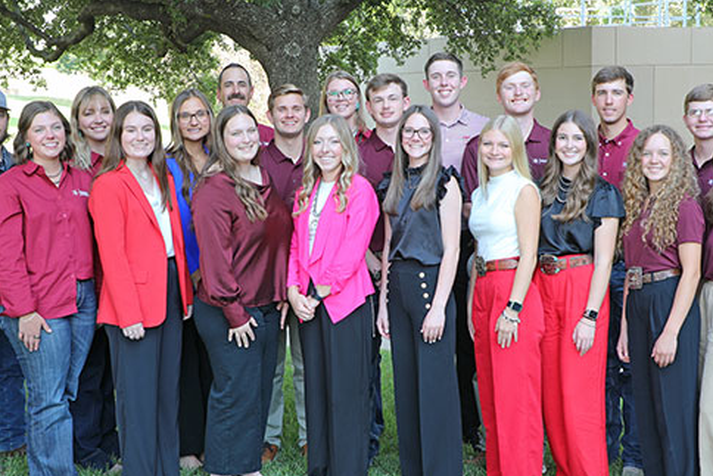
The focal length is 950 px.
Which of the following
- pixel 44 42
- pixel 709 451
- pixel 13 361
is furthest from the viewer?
pixel 44 42

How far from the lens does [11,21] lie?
1586 cm

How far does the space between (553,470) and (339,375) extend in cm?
144

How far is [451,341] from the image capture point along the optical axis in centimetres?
504

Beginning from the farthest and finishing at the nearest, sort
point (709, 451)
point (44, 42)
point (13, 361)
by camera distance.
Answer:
point (44, 42) → point (13, 361) → point (709, 451)

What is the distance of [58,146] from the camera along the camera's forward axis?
15.7ft

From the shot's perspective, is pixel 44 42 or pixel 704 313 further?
pixel 44 42

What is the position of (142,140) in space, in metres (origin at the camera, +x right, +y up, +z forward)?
(-1.11, 0.50, 4.89)

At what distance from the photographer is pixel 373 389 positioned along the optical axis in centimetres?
576

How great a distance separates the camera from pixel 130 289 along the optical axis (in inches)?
191

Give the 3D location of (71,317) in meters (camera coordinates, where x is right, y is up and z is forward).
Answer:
(-1.48, -0.41, 4.92)

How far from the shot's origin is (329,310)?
16.4 ft

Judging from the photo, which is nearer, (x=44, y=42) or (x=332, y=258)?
(x=332, y=258)

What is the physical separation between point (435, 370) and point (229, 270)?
3.93 ft

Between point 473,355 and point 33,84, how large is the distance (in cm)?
1400

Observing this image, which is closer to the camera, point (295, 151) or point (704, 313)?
point (704, 313)

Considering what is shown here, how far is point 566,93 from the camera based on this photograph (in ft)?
65.9

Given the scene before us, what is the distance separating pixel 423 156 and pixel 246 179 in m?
0.93

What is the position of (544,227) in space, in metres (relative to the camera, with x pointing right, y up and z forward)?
(0.96, 0.05, 4.89)

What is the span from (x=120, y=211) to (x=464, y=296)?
204 cm

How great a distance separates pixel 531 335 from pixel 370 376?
35.8 inches

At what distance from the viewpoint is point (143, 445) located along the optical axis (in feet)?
16.4

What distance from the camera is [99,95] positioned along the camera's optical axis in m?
5.56
